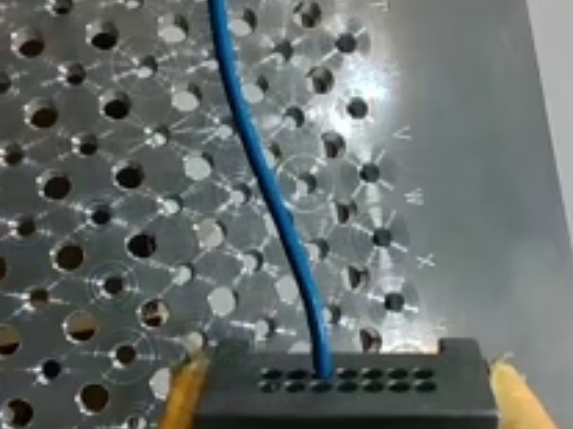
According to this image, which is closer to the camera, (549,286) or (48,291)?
(48,291)

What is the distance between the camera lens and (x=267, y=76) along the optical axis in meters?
0.251

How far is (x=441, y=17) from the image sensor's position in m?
0.264

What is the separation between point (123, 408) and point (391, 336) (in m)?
0.081

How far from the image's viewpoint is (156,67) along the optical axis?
247 mm

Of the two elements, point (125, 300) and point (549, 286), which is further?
point (549, 286)

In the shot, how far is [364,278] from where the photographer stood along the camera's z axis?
0.248 metres

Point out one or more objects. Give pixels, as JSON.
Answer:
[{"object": "connector", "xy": [344, 411]}]

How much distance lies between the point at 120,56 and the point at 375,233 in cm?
9.0

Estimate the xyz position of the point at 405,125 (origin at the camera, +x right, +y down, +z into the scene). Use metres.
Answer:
(0.037, -0.027, 0.257)

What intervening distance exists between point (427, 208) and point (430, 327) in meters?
0.037

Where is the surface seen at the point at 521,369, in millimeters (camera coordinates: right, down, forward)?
(72, 47, 249)

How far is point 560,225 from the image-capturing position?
261 millimetres

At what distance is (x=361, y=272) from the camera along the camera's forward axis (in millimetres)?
248

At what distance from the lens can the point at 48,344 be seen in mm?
230

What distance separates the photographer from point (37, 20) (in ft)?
0.794

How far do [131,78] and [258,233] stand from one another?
5.7 cm
